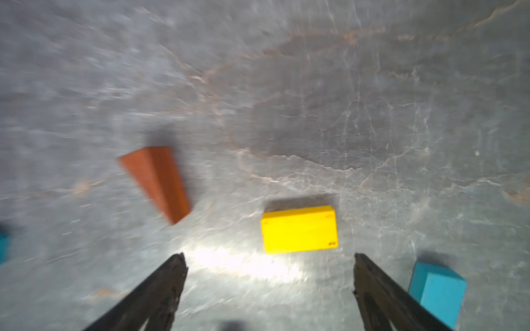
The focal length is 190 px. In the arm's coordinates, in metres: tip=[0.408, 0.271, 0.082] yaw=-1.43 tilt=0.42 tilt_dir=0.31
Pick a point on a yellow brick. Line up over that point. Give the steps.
Yellow brick: at (299, 228)
Spot straight below the gripper: (270, 225)
Gap right in the picture: about 0.023 m
Gap up in the picture: about -0.001 m
Picture right, in the arm's axes = (cos(yaw), sin(yaw)) = (cos(-1.43), sin(-1.43)) = (0.140, -0.990)
Picture up, in the arm's axes = (-sin(yaw), cos(yaw)) = (0.990, 0.140)
Move = gap right * picture right + gap up * picture up = 0.023 * (0.140, -0.990) + (-0.001) * (0.990, 0.140) = (0.002, -0.023) m
Goal = tip + move = (0.408, 0.271) + (0.002, -0.023) = (0.410, 0.248) m
Distance to move = sqrt(0.002^2 + (-0.023)^2) = 0.023 m
Lined up to begin with (within 0.02 m)? 0.023 >= 0.02, so no
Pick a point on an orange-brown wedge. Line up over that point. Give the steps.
Orange-brown wedge: at (158, 181)
Spot straight below the gripper: (270, 225)
Gap right in the picture: about -0.085 m
Gap up in the picture: about 0.034 m
Picture right, in the arm's axes = (cos(yaw), sin(yaw)) = (cos(-1.43), sin(-1.43)) = (0.140, -0.990)
Picture up, in the arm's axes = (-sin(yaw), cos(yaw)) = (0.990, 0.140)
Move = gap right * picture right + gap up * picture up = -0.085 * (0.140, -0.990) + 0.034 * (0.990, 0.140) = (0.022, 0.089) m
Goal = tip + move = (0.408, 0.271) + (0.022, 0.089) = (0.430, 0.360) m
Distance to move = sqrt(0.022^2 + 0.089^2) = 0.092 m
Lined up to begin with (within 0.02 m)? 0.092 >= 0.02, so no
